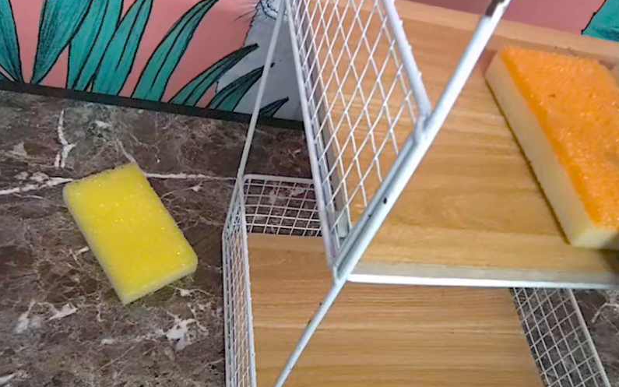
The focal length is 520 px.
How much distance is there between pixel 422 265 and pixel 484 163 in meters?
0.075

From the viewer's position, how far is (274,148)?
0.594 meters

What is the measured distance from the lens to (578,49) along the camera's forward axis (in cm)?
36.1

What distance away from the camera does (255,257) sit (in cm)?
48.1

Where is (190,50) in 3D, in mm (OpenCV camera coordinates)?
(-128, -141, 577)

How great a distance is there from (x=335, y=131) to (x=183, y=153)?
0.338 metres

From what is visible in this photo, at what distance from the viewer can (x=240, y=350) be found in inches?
16.09

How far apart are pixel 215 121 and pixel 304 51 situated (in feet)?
1.053

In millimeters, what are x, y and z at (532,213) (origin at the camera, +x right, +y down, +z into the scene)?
(104, 10, 246)

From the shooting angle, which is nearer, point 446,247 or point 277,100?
point 446,247

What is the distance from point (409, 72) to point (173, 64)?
1.509 ft

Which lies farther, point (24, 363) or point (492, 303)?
point (492, 303)

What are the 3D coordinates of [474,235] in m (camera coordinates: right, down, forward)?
(0.072, 0.018, 0.228)

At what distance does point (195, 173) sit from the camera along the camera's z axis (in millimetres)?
539

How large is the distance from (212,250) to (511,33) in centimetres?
30.0

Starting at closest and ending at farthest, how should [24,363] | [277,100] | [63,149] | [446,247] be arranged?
[446,247]
[24,363]
[63,149]
[277,100]

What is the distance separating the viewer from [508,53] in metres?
0.291

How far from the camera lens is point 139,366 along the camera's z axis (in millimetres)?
401

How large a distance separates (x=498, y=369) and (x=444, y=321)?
0.063 m

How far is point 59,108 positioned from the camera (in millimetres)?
539

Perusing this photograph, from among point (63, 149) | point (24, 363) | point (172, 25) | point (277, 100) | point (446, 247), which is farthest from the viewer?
point (277, 100)

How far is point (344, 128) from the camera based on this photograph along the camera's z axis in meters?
0.248

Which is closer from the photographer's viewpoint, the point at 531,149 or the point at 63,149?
the point at 531,149
